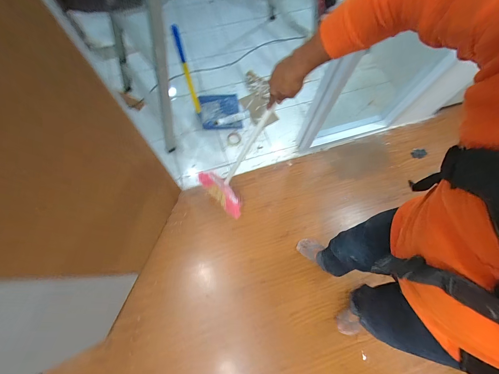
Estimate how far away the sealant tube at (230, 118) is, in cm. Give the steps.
Endpoints: (216, 123), (249, 113)
Real span ≈ 23.0 cm
Apparent span = √((249 − 216)² + (123 − 113)²) = 34 px
Focal length ≈ 230 px
Distance from the camera = focal length × real span ÷ apparent span = 230 × 23.0 ÷ 34 = 155.6 cm
